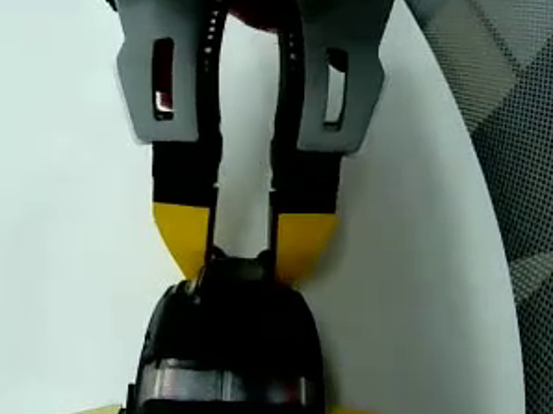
Operator: Depth to pixel (49,208), please.
[A] 14.9 inches
[B] 7.1 inches
[C] 30.9 inches
[D] 64.4 inches
Robot: B
Operator: Is pixel (39,43) at a shallower depth than pixel (325,344)?
[A] No
[B] Yes
Robot: A
Operator: distance from camera to pixel (127,190)?
[A] 2.1 inches
[B] 3.9 inches
[C] 7.4 inches
Robot: C
Operator: From the camera, how far is pixel (418,240)?
[A] 4.4 inches
[B] 7.3 inches
Robot: B
Operator: Is pixel (405,129) less than 20 inches out from the lens?
[A] No
[B] Yes
Robot: B
Operator: Judging from the image, how far is pixel (39,43) from pixel (49,208)?
[A] 10.8 inches
[B] 6.1 inches
Robot: B
Operator: Along the viewing direction, how far away is pixel (514,331)?
[A] 6.5 inches
[B] 28.8 inches
[C] 13.7 inches
[D] 60.4 inches
Robot: A
